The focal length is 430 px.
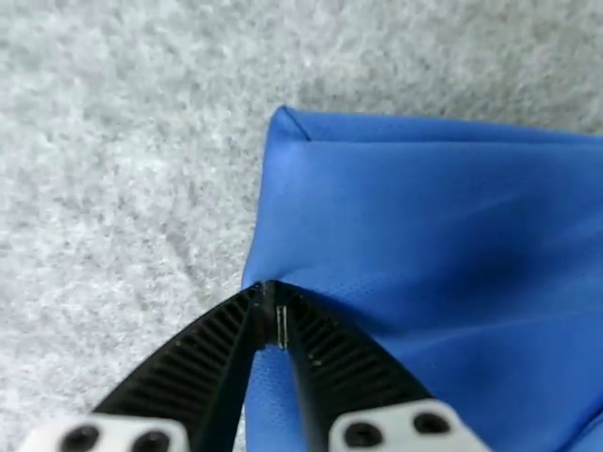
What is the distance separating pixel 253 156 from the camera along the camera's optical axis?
10.8cm

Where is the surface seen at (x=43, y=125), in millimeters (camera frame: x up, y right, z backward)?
(23, -60, -104)

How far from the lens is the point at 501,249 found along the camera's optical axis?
0.114 meters

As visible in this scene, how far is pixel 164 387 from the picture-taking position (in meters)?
0.085

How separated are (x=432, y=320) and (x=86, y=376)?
0.363ft

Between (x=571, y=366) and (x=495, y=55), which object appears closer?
(x=495, y=55)

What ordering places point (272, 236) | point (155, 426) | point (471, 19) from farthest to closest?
point (272, 236), point (471, 19), point (155, 426)

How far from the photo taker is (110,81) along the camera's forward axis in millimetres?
99

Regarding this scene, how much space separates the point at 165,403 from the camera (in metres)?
0.081

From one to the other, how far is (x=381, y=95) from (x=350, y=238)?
3.7 centimetres

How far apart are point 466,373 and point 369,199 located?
0.214 ft

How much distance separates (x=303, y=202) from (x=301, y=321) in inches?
1.18

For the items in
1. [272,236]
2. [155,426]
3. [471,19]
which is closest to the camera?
[155,426]

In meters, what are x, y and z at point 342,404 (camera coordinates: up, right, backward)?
(-0.035, 0.010, -0.081)

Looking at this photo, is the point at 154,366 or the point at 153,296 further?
the point at 153,296

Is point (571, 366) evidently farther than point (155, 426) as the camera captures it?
Yes

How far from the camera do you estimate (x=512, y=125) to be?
10.2 centimetres

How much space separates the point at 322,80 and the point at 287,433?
105mm

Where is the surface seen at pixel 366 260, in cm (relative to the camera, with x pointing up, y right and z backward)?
(-1.1, 2.0, -11.7)

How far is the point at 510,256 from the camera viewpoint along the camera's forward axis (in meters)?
0.115

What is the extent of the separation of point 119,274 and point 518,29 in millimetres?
118

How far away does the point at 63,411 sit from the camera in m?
0.147

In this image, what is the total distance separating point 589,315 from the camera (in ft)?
0.399
